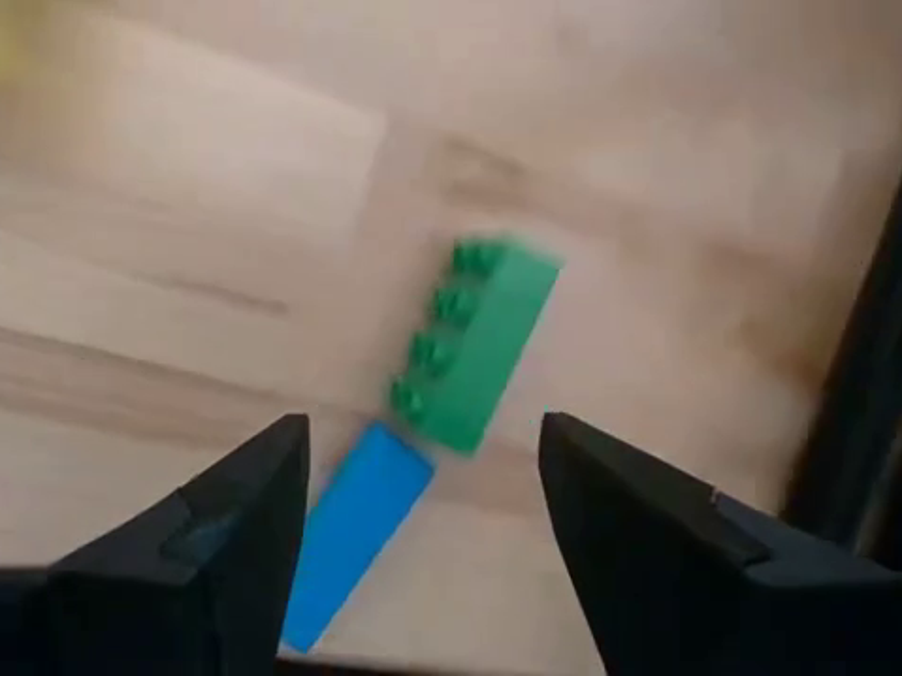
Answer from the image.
distance, fingertips to the green brick at [473, 347] (inches):
2.9
horizontal and vertical fingertip correction for the blue bar at [351, 526] (inches; count right and down as positive):
-0.8, 3.0
